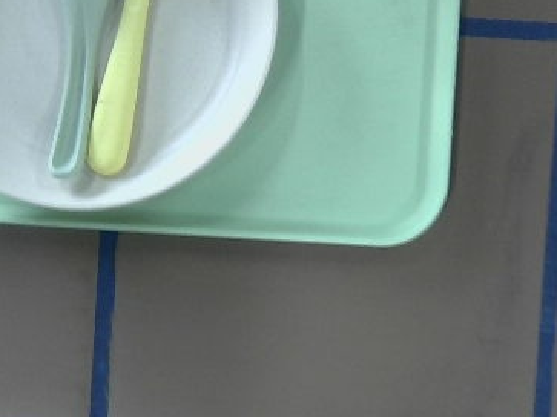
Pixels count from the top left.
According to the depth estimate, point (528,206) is 15 inches from the camera.
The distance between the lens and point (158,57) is 15 inches.
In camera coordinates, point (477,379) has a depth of 15 inches.
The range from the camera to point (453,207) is 15 inches.
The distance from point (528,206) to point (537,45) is 3 inches.
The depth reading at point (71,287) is 15 inches.
